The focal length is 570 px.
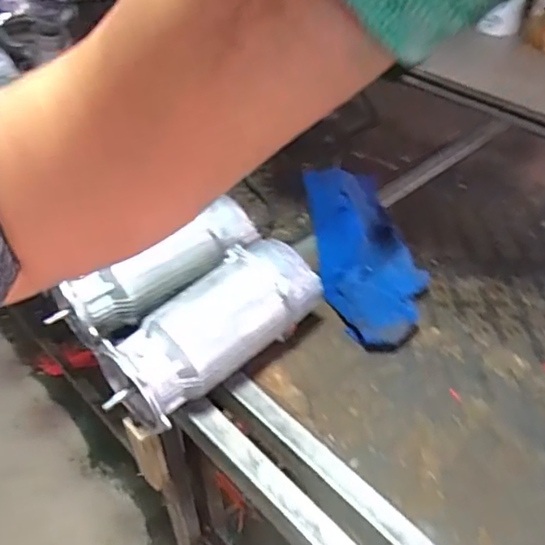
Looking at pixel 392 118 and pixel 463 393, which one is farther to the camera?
pixel 392 118

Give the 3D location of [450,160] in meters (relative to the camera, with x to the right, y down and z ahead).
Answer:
(0.372, -0.235, 1.193)

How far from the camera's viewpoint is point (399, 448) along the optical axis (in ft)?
2.345

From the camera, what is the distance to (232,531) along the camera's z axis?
141.6 cm

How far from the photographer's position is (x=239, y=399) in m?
0.760

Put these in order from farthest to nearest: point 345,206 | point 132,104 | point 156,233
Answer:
point 345,206, point 156,233, point 132,104

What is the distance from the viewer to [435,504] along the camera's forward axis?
660mm

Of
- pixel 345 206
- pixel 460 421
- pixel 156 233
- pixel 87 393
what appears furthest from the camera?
pixel 87 393

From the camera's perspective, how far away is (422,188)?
1.148 metres

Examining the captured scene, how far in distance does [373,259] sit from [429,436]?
1.060 feet

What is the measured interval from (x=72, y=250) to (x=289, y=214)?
31.91 inches

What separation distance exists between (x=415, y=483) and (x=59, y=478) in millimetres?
1127

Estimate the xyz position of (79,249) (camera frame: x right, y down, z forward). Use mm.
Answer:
(-94, -11, 277)

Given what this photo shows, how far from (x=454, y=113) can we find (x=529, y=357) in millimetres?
734

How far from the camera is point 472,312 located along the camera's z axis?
88.7 cm

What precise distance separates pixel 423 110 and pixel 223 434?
944mm

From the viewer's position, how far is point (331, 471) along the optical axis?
70.4cm

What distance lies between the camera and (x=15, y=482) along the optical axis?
1454mm

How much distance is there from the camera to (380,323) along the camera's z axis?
32.94 inches

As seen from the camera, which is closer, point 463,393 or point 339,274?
point 463,393

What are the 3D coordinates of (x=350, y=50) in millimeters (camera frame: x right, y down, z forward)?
(21, -60, 153)

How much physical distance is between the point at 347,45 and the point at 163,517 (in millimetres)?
1532

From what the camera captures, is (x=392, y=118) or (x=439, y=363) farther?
(x=392, y=118)
